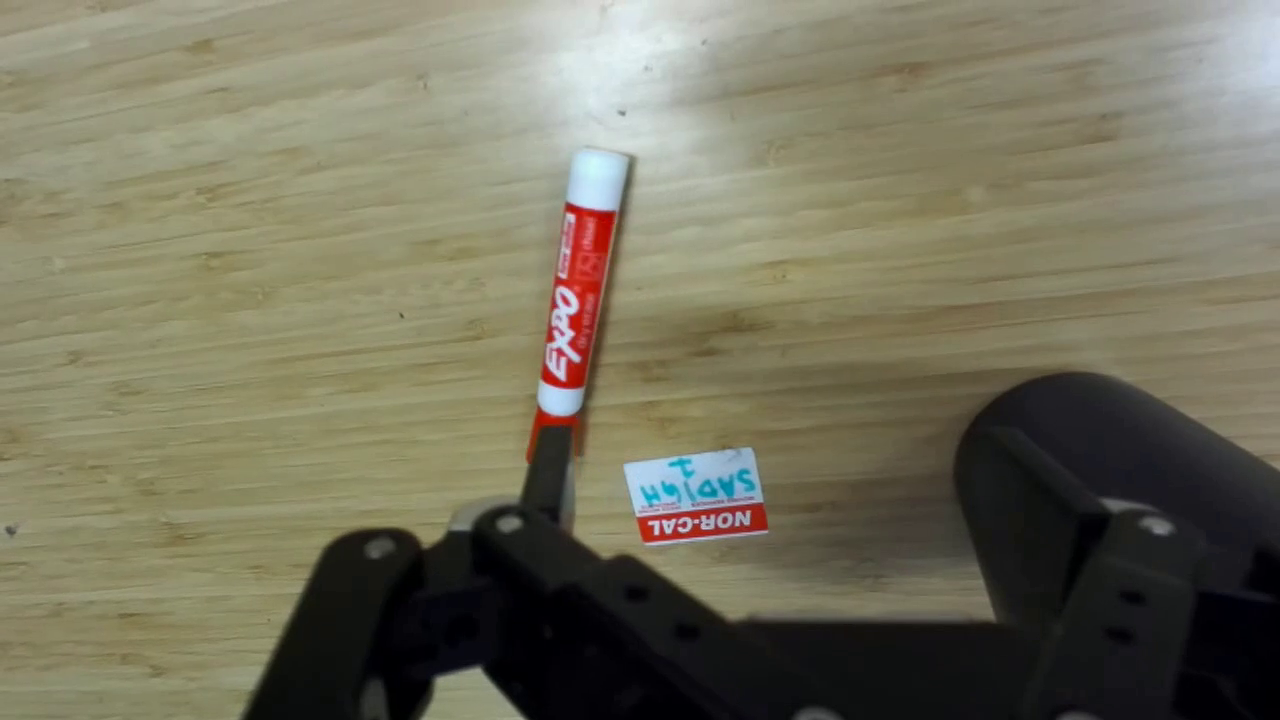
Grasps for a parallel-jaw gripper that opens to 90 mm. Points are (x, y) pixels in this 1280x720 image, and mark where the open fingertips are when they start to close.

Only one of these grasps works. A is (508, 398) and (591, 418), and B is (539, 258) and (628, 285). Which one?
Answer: B

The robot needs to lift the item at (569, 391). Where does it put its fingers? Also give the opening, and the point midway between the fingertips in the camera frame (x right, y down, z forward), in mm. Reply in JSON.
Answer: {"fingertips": [[526, 267], [637, 294]], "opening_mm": 40, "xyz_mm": [-20, -29, 259]}

